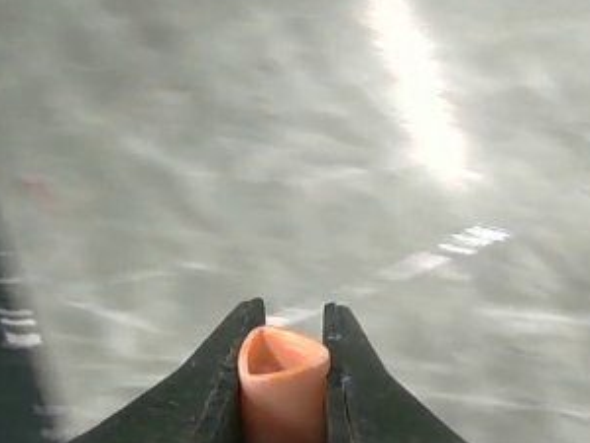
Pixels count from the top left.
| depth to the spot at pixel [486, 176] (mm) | 239 |
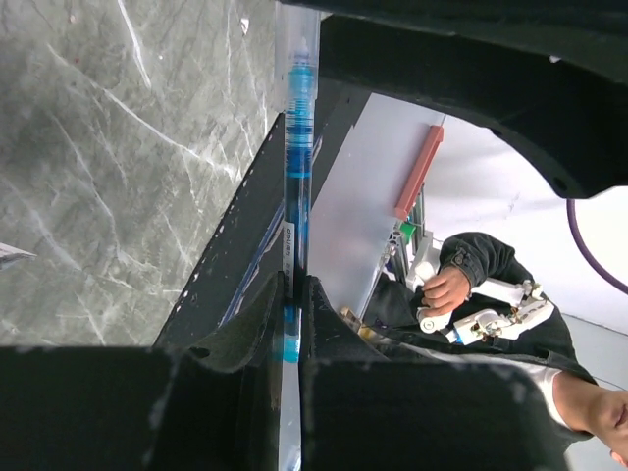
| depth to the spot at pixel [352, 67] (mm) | 137 |
